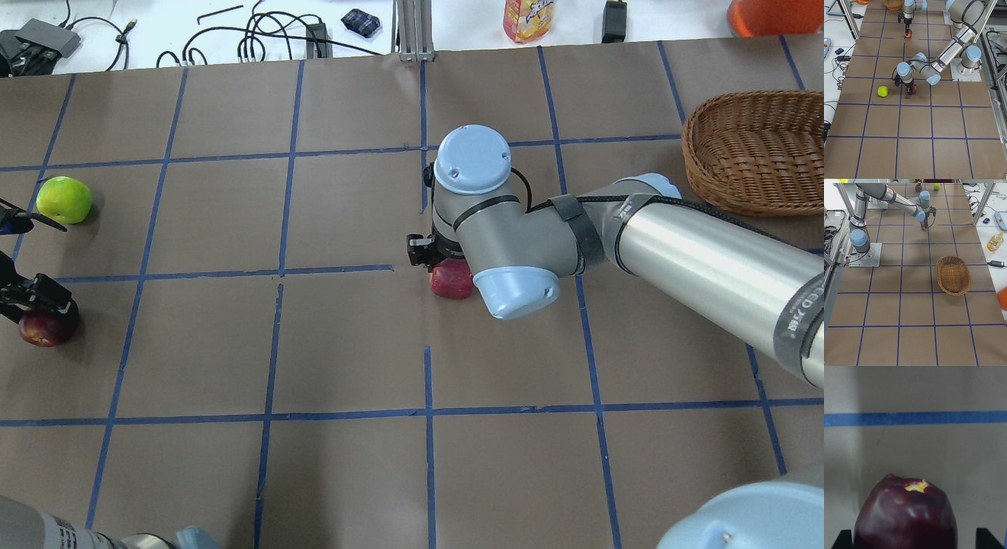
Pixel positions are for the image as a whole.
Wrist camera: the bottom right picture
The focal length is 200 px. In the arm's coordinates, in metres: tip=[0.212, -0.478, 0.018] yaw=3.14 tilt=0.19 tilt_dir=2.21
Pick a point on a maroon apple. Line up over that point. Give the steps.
Maroon apple: at (905, 516)
Spot straight below the gripper: (912, 533)
Error right in the image: about -0.008 m
Error up in the image: about 0.022 m
Image right, in the arm's axes = (cos(yaw), sin(yaw)) = (cos(3.14), sin(3.14)) = (-1.000, 0.002)
Image up, in the arm's axes = (-sin(yaw), cos(yaw)) = (-0.002, -1.000)
Move = error right * image right + error up * image up = -0.008 * (-1.000, 0.002) + 0.022 * (-0.002, -1.000) = (0.008, -0.022) m
New position = tip + move = (0.212, -0.478) + (0.008, -0.022) = (0.220, -0.500) m
Length of the move = sqrt(0.008^2 + (-0.022)^2) = 0.023 m
Lined up already (within 0.02 m)? 0.023 >= 0.02, so no
